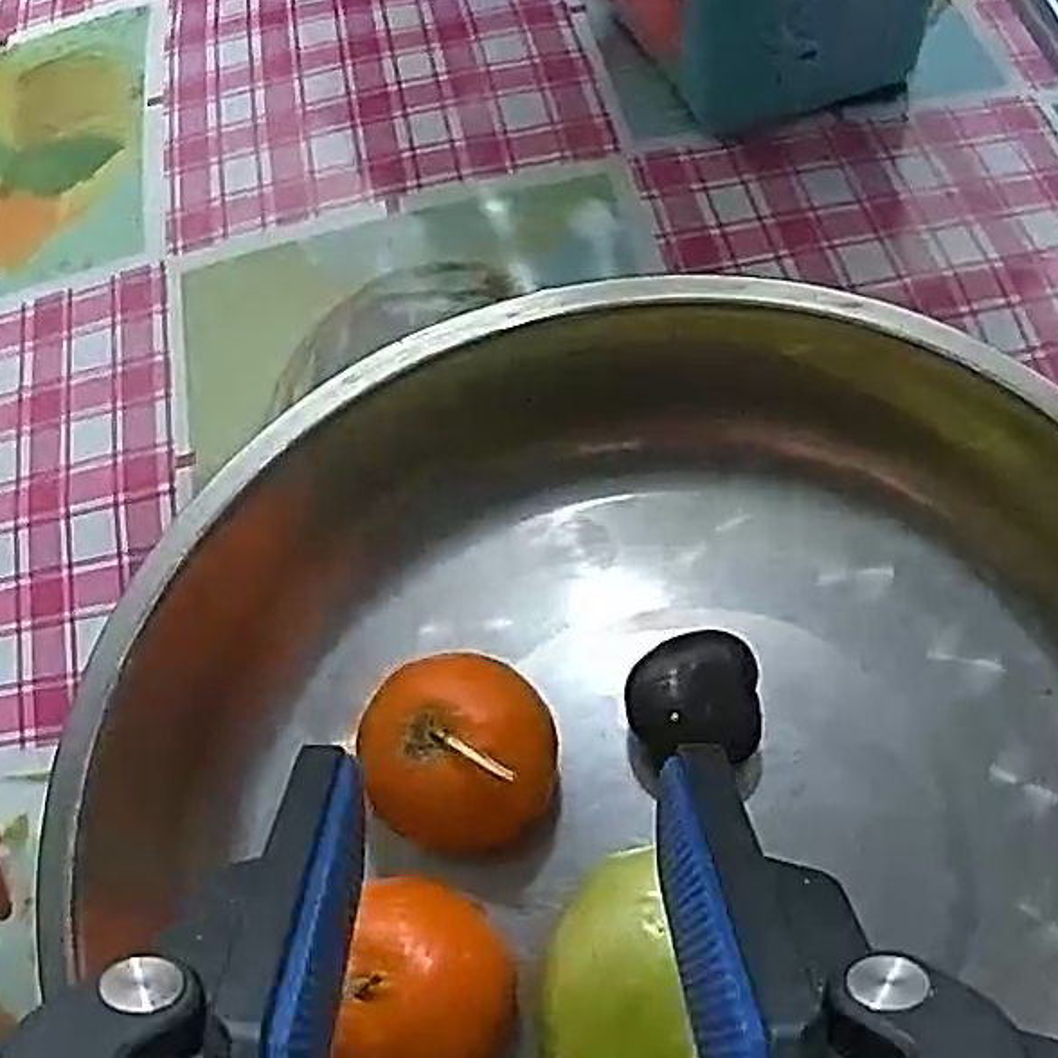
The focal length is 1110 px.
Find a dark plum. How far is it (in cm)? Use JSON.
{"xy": [697, 691], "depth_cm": 19.2}
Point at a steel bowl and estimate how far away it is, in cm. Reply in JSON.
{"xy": [986, 699], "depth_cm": 20.3}
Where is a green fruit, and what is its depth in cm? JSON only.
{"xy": [625, 1006], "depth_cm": 15.8}
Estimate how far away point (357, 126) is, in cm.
28.4
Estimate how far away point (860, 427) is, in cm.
21.6
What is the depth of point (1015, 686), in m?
0.203
